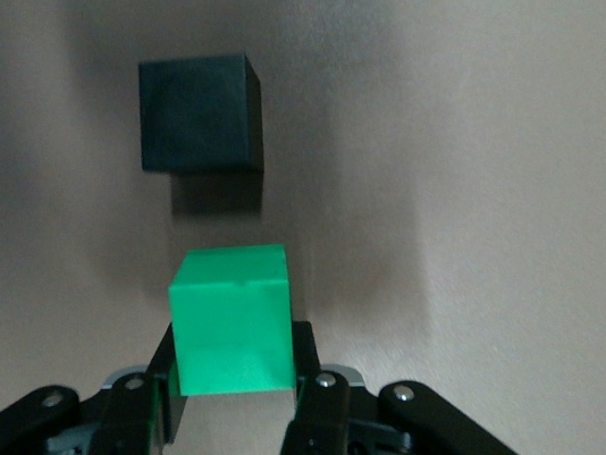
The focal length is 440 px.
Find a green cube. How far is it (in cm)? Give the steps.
Pixel: (227, 293)
Edges: (173, 324), (290, 316)
Size in pixels = sqrt((290 - 173)^2 + (324 - 316)^2) = 117 px
Real size: about 3.3 cm
Depth = focal length * real size / size in pixels = 440 * 3.3 / 117 = 12.4 cm
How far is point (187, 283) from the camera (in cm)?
12.5
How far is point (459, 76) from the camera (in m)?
0.159
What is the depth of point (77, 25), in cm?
17.5
